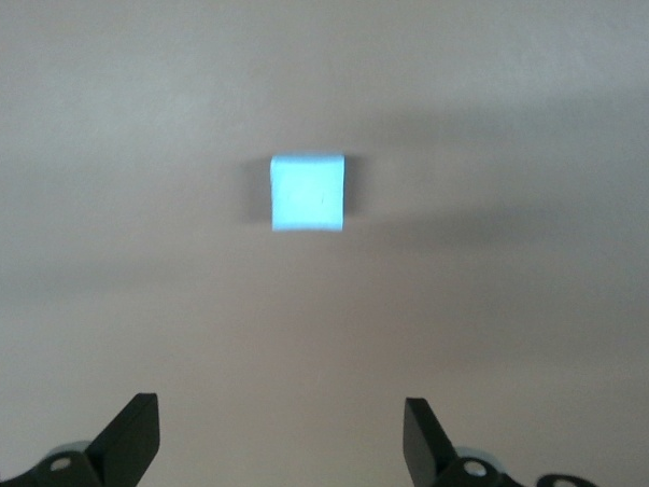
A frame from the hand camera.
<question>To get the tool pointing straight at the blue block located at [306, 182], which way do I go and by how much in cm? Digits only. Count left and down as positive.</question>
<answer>[-0.9, -11.2]</answer>
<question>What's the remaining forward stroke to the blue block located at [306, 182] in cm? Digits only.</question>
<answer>19.2</answer>
